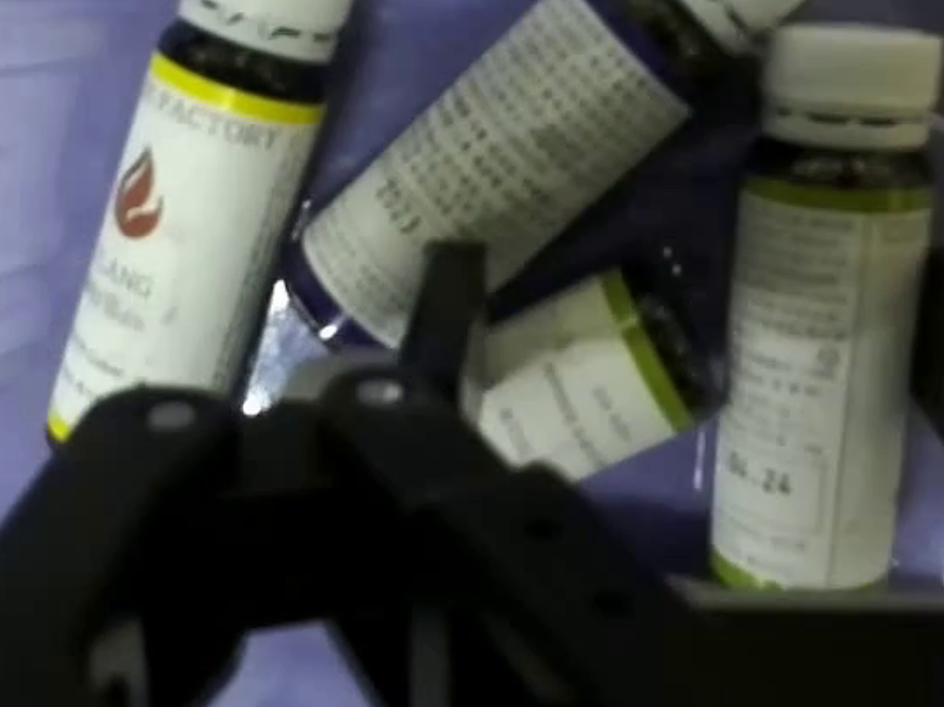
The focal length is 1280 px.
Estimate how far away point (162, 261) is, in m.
0.169
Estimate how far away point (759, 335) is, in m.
0.160
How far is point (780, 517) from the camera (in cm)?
16.3
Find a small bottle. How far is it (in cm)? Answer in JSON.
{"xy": [634, 37], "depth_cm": 15.6}
